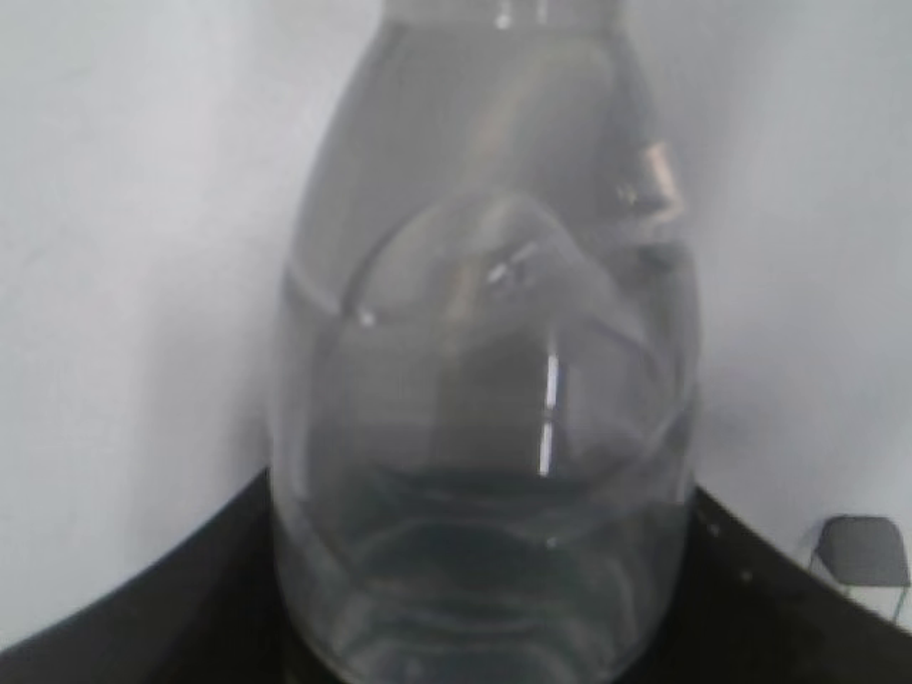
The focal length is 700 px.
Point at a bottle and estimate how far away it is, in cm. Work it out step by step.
Position in the image: (485, 356)
Edge pixels: (278, 342), (698, 342)
Size in the image = 698 - 278 = 420 px
Real size: about 7.6 cm
Depth = focal length * real size / size in the image = 700 * 7.6 / 420 = 12.7 cm
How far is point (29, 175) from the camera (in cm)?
11.3
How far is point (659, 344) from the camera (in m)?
0.127
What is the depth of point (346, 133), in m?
0.113
